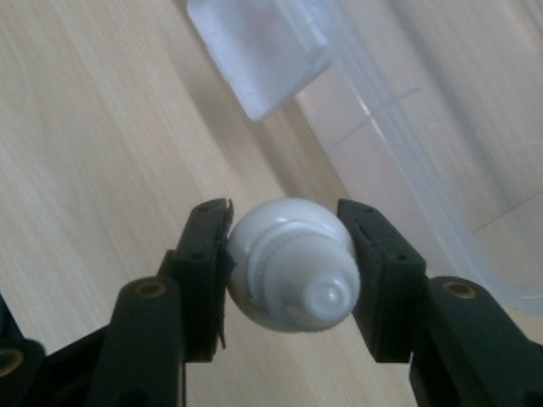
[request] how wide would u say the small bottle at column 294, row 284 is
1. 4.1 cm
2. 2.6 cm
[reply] 2
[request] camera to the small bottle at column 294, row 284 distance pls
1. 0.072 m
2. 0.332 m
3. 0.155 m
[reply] 1
